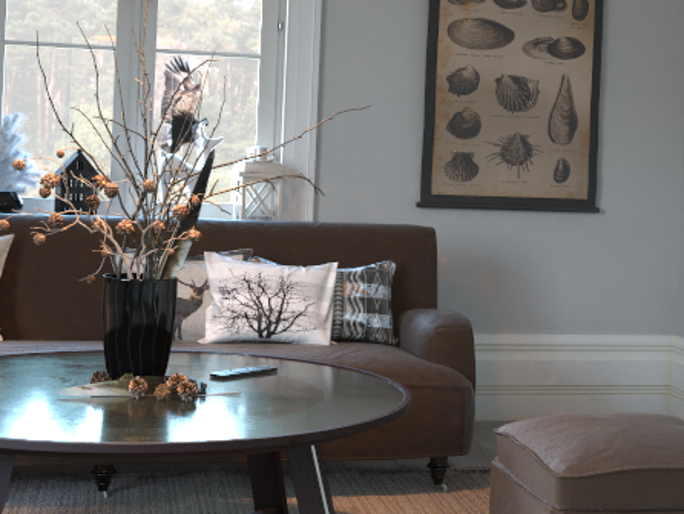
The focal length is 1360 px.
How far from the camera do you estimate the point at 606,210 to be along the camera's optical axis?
5.72m

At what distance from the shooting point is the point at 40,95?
211 inches

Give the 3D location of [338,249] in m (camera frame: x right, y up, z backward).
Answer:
(-0.01, 0.03, -4.92)

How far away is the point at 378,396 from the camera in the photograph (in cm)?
334

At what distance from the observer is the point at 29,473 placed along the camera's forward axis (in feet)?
15.0

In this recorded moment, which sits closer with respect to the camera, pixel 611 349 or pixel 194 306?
pixel 194 306

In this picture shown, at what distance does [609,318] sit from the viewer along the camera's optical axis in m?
5.76

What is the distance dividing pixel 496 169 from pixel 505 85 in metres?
0.35

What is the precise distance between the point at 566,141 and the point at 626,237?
0.50m

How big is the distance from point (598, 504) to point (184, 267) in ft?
6.54

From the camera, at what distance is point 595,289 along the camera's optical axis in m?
5.74

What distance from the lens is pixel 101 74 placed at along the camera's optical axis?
5384 millimetres

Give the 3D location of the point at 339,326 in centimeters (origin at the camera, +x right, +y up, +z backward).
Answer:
(-1, -23, -471)

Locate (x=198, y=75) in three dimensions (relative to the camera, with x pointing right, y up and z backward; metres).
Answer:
(-0.57, 0.72, -5.45)

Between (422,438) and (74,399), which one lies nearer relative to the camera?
(74,399)

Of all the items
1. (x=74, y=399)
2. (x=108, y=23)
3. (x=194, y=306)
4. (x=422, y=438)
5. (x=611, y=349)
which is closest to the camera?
(x=74, y=399)

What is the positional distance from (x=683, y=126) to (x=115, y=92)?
238cm

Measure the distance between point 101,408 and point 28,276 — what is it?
174 cm

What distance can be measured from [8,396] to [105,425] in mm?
410

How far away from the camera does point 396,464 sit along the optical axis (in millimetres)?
4830

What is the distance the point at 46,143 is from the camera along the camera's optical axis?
5.37 meters

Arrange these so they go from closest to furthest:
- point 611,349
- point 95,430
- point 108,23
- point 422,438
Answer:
point 95,430, point 422,438, point 108,23, point 611,349

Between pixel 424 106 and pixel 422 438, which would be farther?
pixel 424 106
